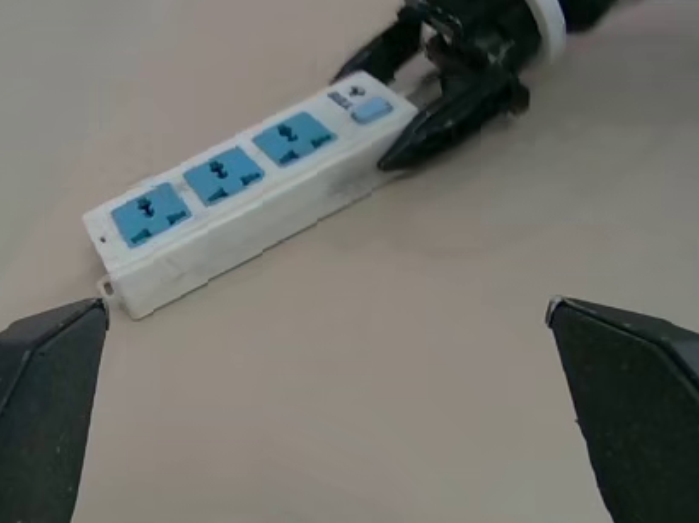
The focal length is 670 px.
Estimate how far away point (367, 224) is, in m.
0.349
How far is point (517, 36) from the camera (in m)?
0.347
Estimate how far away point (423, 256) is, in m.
0.325
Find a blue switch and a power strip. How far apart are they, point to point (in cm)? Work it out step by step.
Blue switch: at (374, 108), depth ≈ 35.6 cm
Power strip: at (203, 217), depth ≈ 33.2 cm
Difference across the image ≈ 10.7 cm
Depth difference = 35.6 - 33.2 = 2.4 cm
Straight-line distance = sqrt(difference across the image^2 + depth difference^2) = sqrt(10.7^2 + 2.4^2) = 11.0 cm
